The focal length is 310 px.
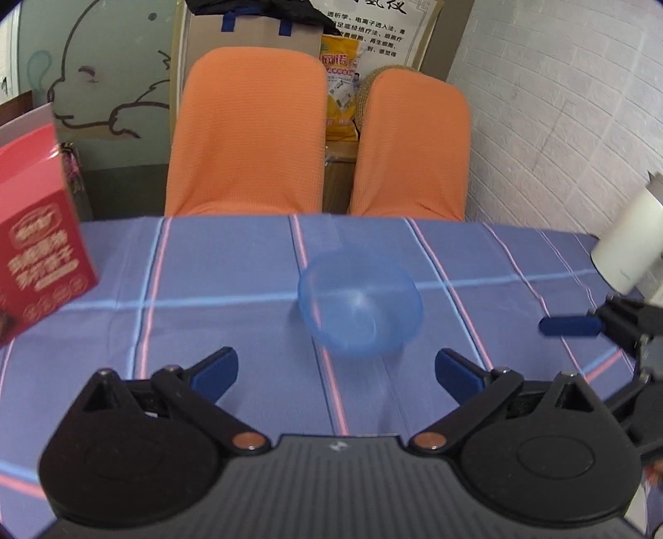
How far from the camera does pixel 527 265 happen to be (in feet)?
1.344

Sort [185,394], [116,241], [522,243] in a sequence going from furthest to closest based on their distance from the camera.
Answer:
1. [522,243]
2. [116,241]
3. [185,394]

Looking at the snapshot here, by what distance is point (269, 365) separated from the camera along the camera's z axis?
0.740 ft

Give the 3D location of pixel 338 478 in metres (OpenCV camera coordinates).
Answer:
(-0.001, 0.035, 0.046)

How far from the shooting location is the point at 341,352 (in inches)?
9.77

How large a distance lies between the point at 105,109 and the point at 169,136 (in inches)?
13.17

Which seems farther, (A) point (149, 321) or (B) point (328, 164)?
(B) point (328, 164)

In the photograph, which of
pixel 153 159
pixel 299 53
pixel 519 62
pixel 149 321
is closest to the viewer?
pixel 149 321

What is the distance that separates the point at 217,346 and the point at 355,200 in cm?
65.0

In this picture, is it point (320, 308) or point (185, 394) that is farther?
point (320, 308)

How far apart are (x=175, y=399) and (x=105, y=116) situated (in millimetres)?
1388

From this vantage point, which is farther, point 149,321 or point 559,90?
point 559,90

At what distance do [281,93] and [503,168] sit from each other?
0.729 m

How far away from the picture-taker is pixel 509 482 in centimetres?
4.0

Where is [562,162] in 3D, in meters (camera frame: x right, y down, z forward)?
(0.613, -0.318, 0.658)

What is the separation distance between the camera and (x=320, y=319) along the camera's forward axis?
266mm

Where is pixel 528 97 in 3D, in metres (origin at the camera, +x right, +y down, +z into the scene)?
(0.584, -0.560, 0.715)

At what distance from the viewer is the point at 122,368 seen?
186 mm

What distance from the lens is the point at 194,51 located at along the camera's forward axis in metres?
0.661

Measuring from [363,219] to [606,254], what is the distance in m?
0.517

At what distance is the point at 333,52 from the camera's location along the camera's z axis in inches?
34.30

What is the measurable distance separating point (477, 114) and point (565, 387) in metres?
1.164

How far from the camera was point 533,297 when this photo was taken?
0.358 metres
